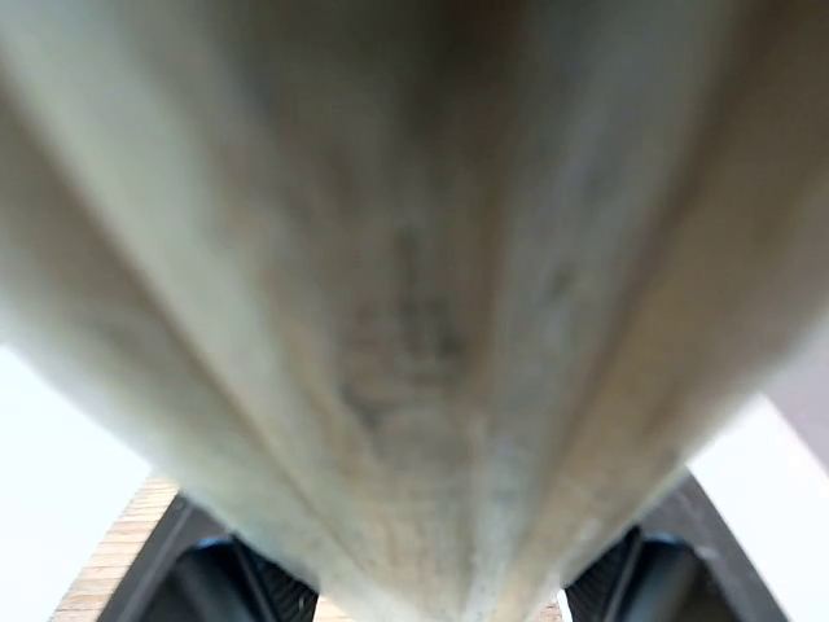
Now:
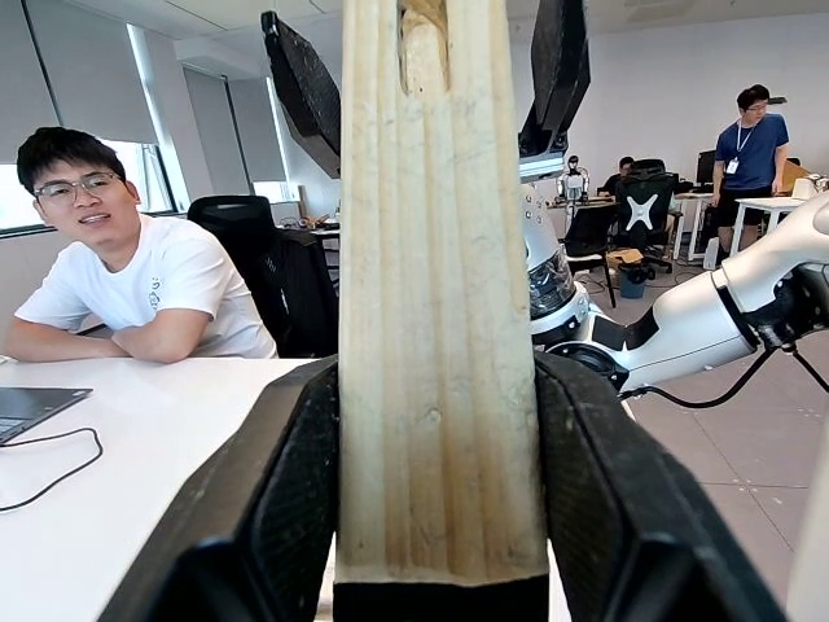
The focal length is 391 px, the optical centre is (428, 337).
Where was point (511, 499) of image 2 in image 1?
moved
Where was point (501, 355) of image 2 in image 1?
moved
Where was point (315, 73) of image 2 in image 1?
moved
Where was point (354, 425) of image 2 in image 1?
moved
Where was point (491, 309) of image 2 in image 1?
moved
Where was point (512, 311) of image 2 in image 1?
moved
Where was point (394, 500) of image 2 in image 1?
moved
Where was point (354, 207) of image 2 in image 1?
moved
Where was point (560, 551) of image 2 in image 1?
on the gripper
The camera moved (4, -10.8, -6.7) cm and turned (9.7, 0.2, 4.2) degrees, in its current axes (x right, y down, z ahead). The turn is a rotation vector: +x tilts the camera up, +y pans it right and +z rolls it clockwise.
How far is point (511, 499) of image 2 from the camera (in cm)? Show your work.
In image 1: it moved, so can't triangulate
Depth by eye ~ 7.3 cm
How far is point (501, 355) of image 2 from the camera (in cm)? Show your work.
In image 1: it moved, so can't triangulate
Depth by eye ~ 7.7 cm
